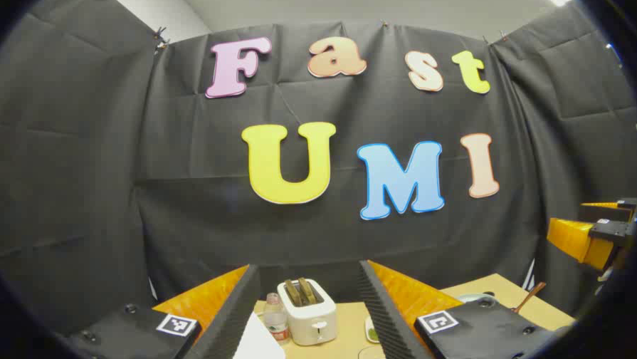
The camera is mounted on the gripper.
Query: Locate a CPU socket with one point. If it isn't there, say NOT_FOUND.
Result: NOT_FOUND
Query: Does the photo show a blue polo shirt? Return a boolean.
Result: false
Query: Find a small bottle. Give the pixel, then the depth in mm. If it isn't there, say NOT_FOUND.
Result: (x=275, y=320), 515mm
